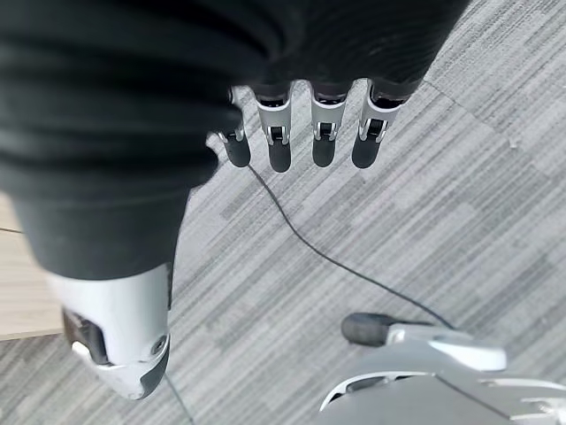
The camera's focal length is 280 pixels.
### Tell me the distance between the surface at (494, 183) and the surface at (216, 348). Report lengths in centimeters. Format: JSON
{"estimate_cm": 72.0}

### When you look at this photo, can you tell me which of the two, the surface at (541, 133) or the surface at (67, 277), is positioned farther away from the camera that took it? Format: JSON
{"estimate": "surface at (541, 133)"}

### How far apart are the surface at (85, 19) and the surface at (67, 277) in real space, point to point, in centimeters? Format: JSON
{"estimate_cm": 4.9}

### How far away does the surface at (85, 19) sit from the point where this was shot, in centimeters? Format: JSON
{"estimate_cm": 3.9}

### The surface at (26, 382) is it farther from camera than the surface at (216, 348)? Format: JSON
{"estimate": true}

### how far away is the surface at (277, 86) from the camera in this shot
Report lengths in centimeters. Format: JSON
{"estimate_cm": 12.4}

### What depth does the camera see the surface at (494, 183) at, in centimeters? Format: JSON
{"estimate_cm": 57.2}

